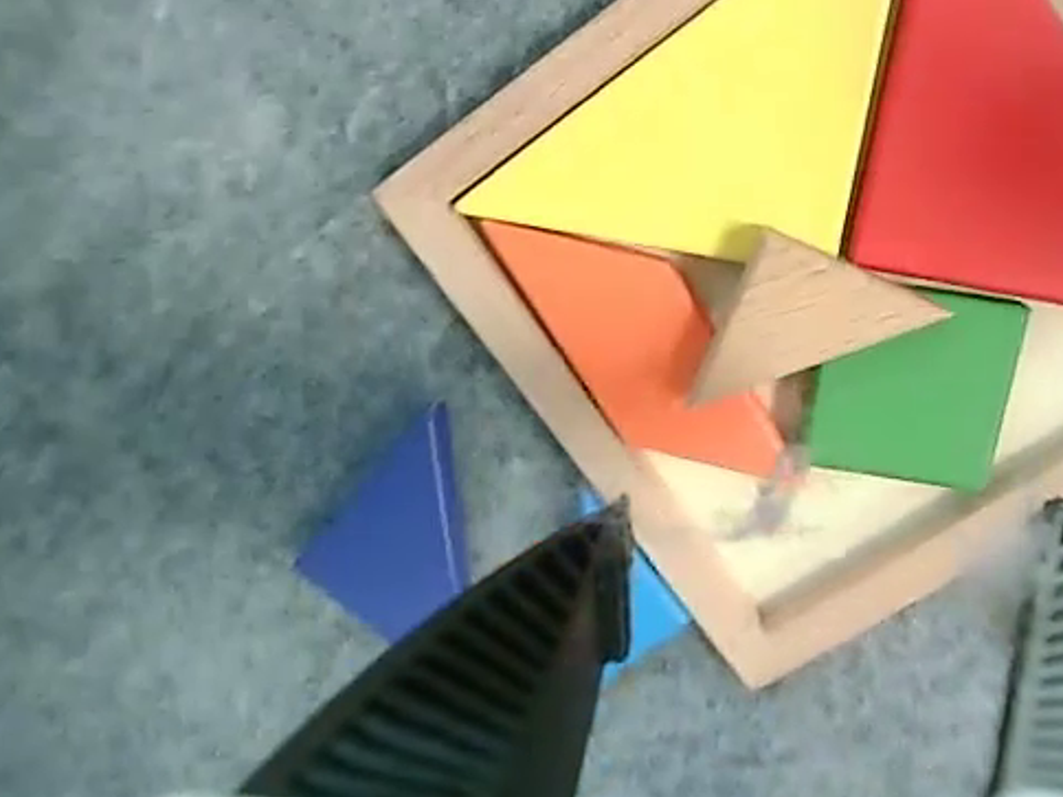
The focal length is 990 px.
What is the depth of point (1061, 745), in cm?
8.2
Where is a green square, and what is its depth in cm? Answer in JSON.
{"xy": [923, 389], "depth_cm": 17.6}
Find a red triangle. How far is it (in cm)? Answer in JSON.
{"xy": [1013, 143], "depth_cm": 16.4}
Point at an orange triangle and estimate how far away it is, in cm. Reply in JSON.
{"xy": [616, 326], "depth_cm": 17.9}
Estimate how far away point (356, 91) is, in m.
0.18
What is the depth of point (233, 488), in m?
0.20
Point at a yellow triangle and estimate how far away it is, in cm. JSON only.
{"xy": [728, 106], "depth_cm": 16.6}
